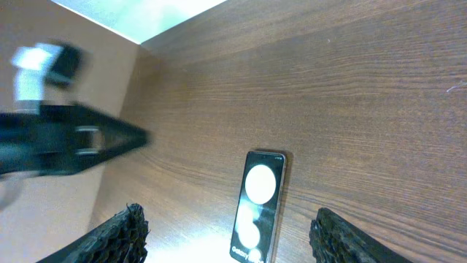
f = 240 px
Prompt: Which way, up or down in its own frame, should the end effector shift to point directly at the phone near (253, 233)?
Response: Down.

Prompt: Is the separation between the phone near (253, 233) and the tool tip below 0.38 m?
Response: Yes.

